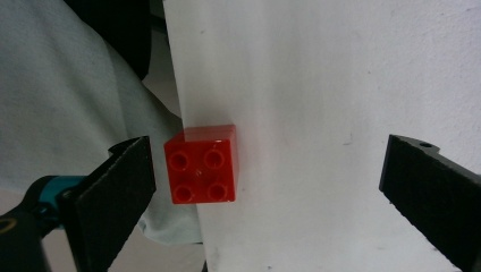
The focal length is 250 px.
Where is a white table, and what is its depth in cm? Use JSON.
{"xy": [340, 85], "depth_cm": 15.0}
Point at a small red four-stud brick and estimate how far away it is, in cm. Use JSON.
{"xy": [202, 170], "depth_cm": 11.8}
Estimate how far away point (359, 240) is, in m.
0.172
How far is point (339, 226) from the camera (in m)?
0.170
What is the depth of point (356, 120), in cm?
15.4
